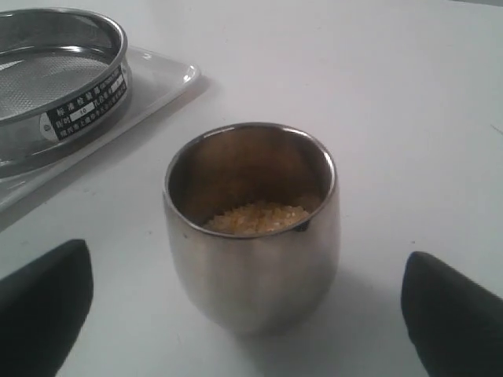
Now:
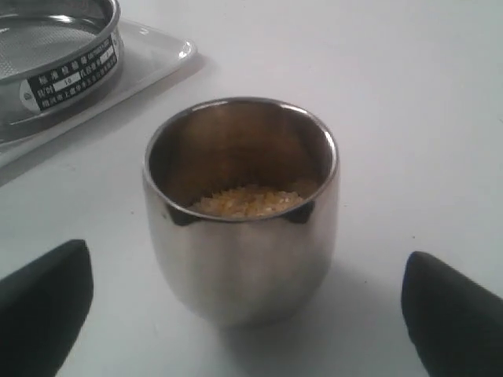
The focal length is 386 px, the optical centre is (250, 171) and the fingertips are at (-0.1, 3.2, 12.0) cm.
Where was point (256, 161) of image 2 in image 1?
[263, 179]
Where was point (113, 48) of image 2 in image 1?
[123, 76]
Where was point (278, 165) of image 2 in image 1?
[283, 182]
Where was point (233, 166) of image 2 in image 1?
[242, 184]
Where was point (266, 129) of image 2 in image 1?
[271, 151]
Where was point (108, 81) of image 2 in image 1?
[119, 107]
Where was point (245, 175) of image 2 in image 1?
[253, 192]
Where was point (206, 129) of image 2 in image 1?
[216, 153]
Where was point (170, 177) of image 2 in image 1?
[187, 199]
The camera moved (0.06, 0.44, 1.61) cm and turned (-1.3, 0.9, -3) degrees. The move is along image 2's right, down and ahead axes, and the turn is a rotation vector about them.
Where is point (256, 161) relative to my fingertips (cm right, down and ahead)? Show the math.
In image 1: (263, 179)
Lens distortion: small
With the camera's turn undone = (263, 179) rotated by (1.3, -0.9, 3) degrees = (257, 171)
Shift in y = 171 - 161 = 10 px
Pixels from centre = 171 - 171 = 0 px
Depth = (focal length * move down - pixels from centre * move ahead) / shift = (386 * 0.44 - 0 * 1.61) / 10 = (169.84 - 0) / 10 = 169.84 / 10 = 17.0 cm
Right of the camera = (x - centre x) * depth / focal length = (256 - 250) * 17.0 / 386 = 0.3 cm
Down from the camera = (y - centre y) * depth / focal length = (161 - 171) * 17.0 / 386 = -0.4 cm
From the fingertips = (right, down, depth) - fingertips = (0.3, -0.4, 17.0) - (-0.1, 3.2, 12.0) = (0.4, -3.6, 5.0) cm
Is that point where the fingertips would close? no
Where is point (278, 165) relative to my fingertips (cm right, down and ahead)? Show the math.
In image 1: (283, 182)
Lens distortion: small
With the camera's turn undone = (283, 182) rotated by (1.3, -0.9, 3) degrees = (276, 175)
Shift in y = 175 - 165 = 10 px
Pixels from centre = 175 - 171 = 4 px
Depth = (focal length * move down - pixels from centre * move ahead) / shift = (386 * 0.44 - 4 * 1.61) / 10 = (169.84 - 6.44) / 10 = 163.4 / 10 = 16.3 cm
Right of the camera = (x - centre x) * depth / focal length = (278 - 250) * 16.3 / 386 = 1.2 cm
Down from the camera = (y - centre y) * depth / focal length = (165 - 171) * 16.3 / 386 = -0.3 cm
From the fingertips = (right, down, depth) - fingertips = (1.2, -0.3, 16.3) - (-0.1, 3.2, 12.0) = (1.3, -3.5, 4.3) cm
Is that point where the fingertips would close? no
